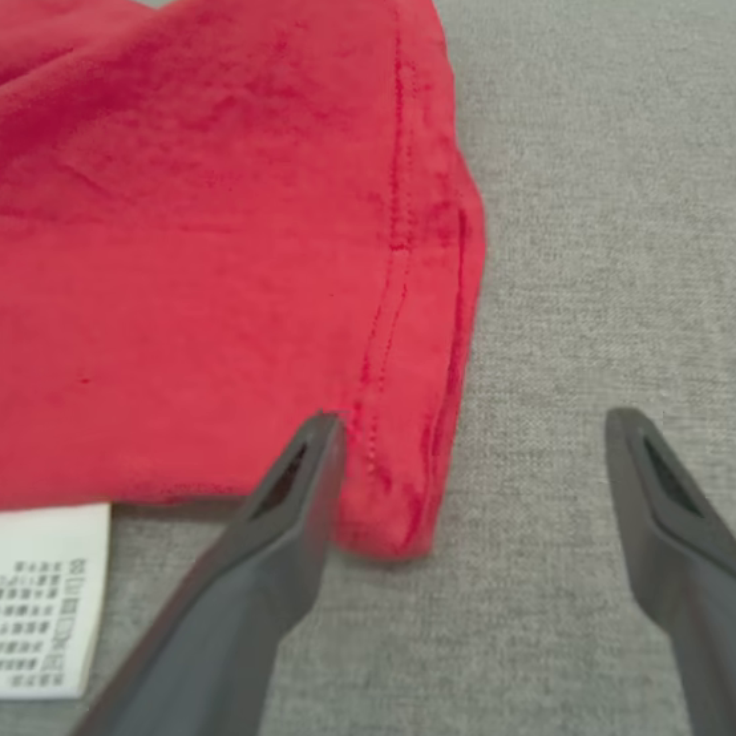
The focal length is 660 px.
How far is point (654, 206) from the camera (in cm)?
17.8
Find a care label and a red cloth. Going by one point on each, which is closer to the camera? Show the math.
Care label: pixel (16, 642), depth ≈ 10.8 cm
Red cloth: pixel (33, 237), depth ≈ 16.0 cm
Depths: 10.8 < 16.0
Answer: care label
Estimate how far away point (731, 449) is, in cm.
13.0
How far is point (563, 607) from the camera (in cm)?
11.2
